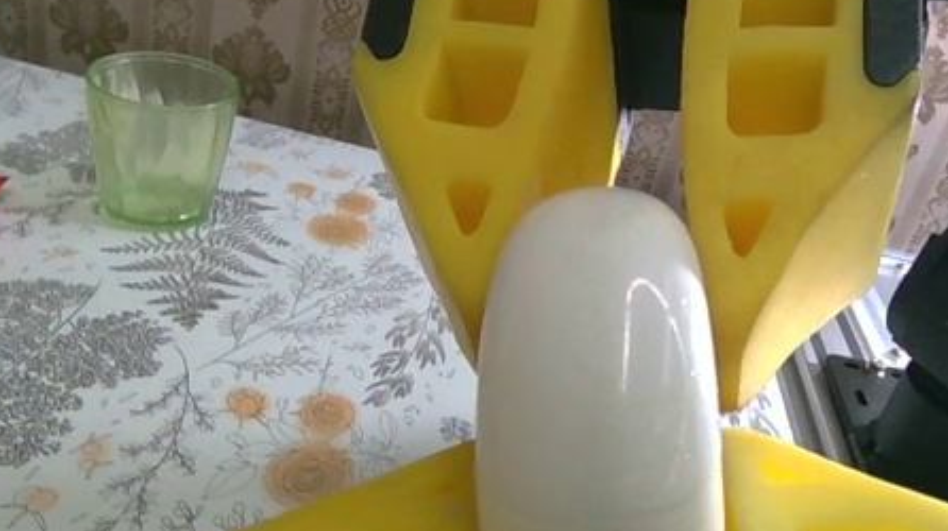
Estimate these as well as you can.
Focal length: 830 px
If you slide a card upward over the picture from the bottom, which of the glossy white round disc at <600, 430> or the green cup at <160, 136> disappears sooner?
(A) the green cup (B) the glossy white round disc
B
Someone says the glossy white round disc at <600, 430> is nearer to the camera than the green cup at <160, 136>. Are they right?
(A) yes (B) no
A
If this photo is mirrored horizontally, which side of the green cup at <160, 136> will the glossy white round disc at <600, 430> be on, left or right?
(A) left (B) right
A
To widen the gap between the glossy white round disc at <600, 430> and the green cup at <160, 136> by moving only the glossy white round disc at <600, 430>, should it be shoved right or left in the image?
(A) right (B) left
A
